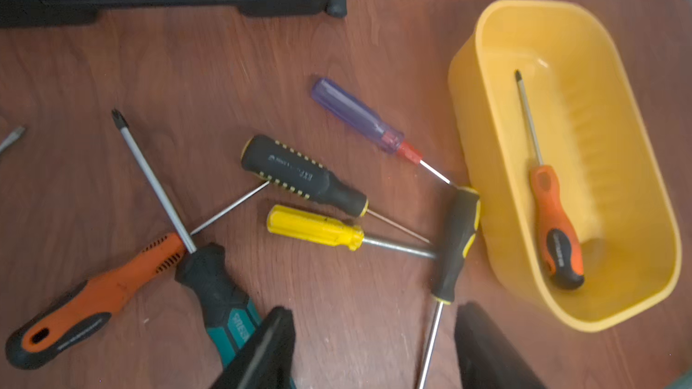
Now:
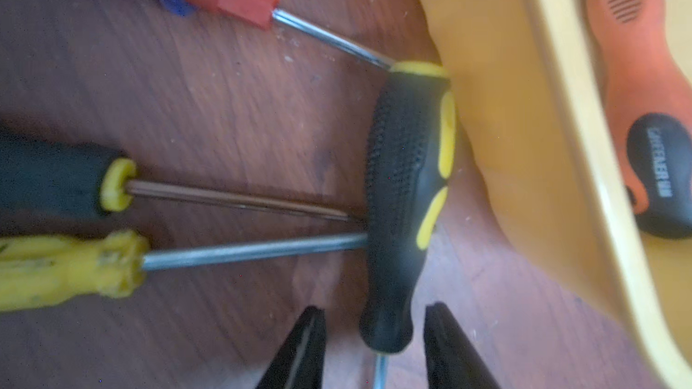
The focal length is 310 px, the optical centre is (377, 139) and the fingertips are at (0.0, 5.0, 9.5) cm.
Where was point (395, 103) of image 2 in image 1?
[459, 200]
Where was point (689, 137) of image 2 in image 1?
[568, 240]
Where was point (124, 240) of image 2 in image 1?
[359, 228]
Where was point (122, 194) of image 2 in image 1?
[365, 211]
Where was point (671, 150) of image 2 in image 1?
[562, 245]
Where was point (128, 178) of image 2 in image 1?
[367, 205]
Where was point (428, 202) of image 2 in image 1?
[468, 238]
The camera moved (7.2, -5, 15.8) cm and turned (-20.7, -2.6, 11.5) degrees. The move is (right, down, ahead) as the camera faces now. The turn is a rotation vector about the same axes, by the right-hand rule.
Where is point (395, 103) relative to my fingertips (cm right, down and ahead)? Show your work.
Same point in image 1: (459, 200)
Lens distortion: small
With the camera's turn undone = (459, 200) rotated by (20.7, 2.6, -11.5) degrees = (474, 68)
Parallax in x = 474 - 395 = 79 px
Pixels from centre = 474 - 377 = 97 px
Depth = (focal length × move right - pixels from centre × move ahead) / parallax = (310 × 7.2 - 97 × 15.8) / 79 = (2232 - 1532.6) / 79 = 699.4 / 79 = 8.9 cm
Right of the camera = (x - centre x) × depth / focal length = (395 - 377) × 8.9 / 310 = 0.5 cm
Down from the camera = (y - centre y) × depth / focal length = (103 - 139) × 8.9 / 310 = -1.0 cm
From the fingertips = (right, down, depth) - fingertips = (0.5, -1.0, 8.9) - (0.0, 5.0, 9.5) = (0.5, -6.0, -0.6) cm
If I closed now, would that point be between the fingertips? no
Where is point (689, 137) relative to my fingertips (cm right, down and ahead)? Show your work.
Same point in image 1: (568, 240)
Lens distortion: small
With the camera's turn undone = (568, 240) rotated by (20.7, 2.6, -11.5) degrees = (587, 86)
Parallax in x = 587 - 689 = -102 px
Pixels from centre = 587 - 377 = 210 px
Depth = (focal length × move right - pixels from centre × move ahead) / parallax = (310 × 7.2 - 210 × 15.8) / (-102) = (2232 - 3318) / (-102) = -1086 / (-102) = 10.6 cm
Right of the camera = (x - centre x) × depth / focal length = (689 - 377) × 10.6 / 310 = 10.7 cm
Down from the camera = (y - centre y) × depth / focal length = (137 - 139) × 10.6 / 310 = -0.1 cm
From the fingertips = (right, down, depth) - fingertips = (10.7, -0.1, 10.6) - (0.0, 5.0, 9.5) = (10.7, -5.1, 1.1) cm
If I closed now, would that point be between the fingertips? no
